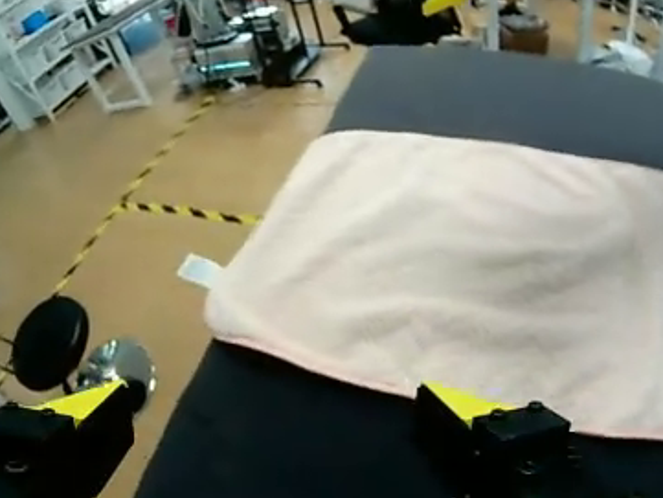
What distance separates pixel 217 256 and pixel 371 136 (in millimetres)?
1056

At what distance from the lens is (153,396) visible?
108.7cm

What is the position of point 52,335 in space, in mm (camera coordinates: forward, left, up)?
(859, 763, -250)

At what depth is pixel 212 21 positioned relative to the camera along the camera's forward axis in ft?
7.106

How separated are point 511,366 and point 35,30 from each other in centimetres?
397.5

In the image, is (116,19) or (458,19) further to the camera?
(116,19)

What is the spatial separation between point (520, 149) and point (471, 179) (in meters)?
0.094

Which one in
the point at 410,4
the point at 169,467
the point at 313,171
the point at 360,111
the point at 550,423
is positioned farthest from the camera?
the point at 410,4

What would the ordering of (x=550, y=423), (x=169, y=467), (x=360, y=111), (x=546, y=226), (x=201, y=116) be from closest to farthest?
(x=550, y=423) → (x=169, y=467) → (x=546, y=226) → (x=360, y=111) → (x=201, y=116)

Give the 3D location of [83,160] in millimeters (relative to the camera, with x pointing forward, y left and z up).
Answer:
(2142, 1614, 588)

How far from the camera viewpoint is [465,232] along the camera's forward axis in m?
0.380

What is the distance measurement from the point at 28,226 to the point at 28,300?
2.169 ft

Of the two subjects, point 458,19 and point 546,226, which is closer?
point 546,226

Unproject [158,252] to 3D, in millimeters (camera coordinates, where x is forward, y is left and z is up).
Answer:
(1483, 702, -17)

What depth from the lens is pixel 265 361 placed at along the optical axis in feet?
1.080

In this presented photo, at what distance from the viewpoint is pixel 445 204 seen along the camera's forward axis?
0.407 meters

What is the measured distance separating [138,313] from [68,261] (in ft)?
1.996

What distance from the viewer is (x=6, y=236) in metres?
1.814

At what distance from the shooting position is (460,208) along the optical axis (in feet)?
1.314

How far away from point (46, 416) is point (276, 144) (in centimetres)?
183.1

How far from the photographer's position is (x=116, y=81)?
291.8 cm

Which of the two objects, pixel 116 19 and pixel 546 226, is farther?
pixel 116 19

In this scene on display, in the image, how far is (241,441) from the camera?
0.928 ft
